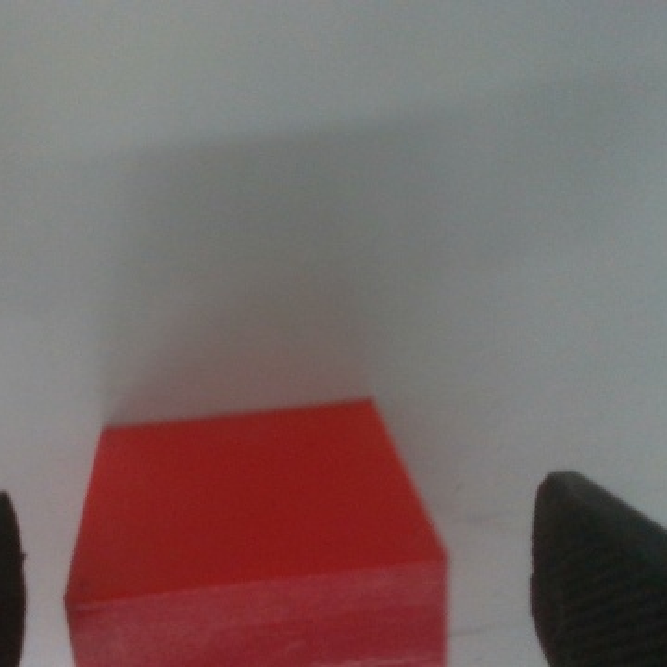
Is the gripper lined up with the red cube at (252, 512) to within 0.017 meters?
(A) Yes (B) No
A
